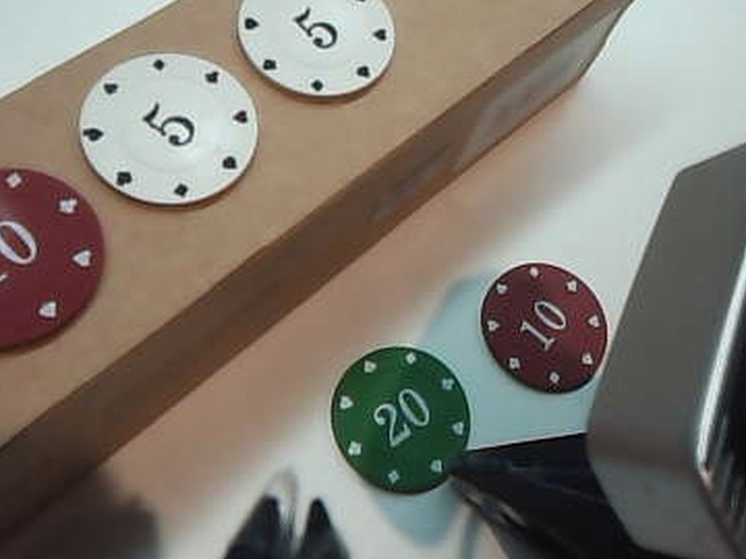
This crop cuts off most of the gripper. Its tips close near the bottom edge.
**Forward gap along the tool axis between gripper tips and the green chip near x=403, y=419 (metres)? No need to be exact. Use a full sentence.**
Along where the gripper points, the separation between its tips and the green chip near x=403, y=419 is 0.13 metres.

**Do you need to move left to be aligned with the green chip near x=403, y=419?**
No.

